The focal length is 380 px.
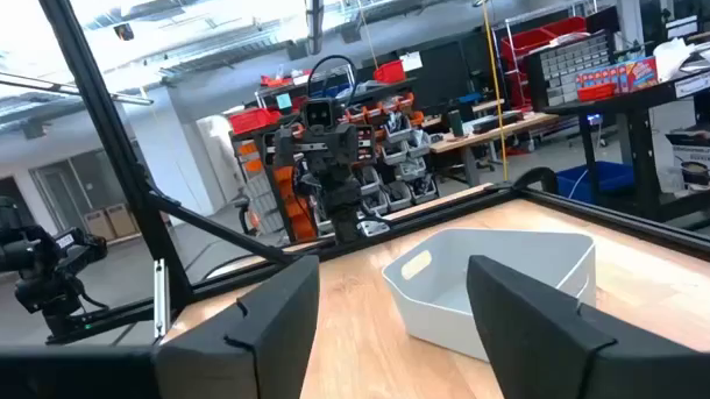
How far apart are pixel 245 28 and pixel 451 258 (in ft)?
16.273

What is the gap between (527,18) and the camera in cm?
489.1

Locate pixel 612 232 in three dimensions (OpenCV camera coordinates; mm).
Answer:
(372, 47, 537)

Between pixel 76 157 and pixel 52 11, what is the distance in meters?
5.111

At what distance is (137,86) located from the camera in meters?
4.886

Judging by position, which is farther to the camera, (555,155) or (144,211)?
(555,155)

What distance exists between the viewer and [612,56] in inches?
95.22

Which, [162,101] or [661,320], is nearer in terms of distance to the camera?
[661,320]

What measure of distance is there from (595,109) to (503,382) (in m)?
2.169

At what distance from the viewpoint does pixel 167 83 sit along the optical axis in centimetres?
500.7

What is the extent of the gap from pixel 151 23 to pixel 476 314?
5.124 m

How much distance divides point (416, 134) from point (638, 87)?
3.785 feet

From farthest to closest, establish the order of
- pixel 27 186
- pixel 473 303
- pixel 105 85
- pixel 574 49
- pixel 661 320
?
pixel 27 186, pixel 574 49, pixel 105 85, pixel 661 320, pixel 473 303

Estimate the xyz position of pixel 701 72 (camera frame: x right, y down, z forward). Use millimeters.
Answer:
(1664, -609, 1801)

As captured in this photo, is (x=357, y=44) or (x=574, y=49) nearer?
(x=574, y=49)

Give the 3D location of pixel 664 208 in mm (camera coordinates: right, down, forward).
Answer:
(1597, 49, 1921)

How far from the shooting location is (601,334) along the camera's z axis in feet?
0.197

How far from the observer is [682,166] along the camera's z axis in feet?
6.906

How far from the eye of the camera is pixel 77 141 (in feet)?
15.529

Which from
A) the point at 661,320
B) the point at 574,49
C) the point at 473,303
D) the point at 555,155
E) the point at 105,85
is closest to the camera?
the point at 473,303

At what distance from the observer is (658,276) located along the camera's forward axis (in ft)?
1.350

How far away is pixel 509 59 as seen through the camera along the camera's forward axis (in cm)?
487.8

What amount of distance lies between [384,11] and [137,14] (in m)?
2.890
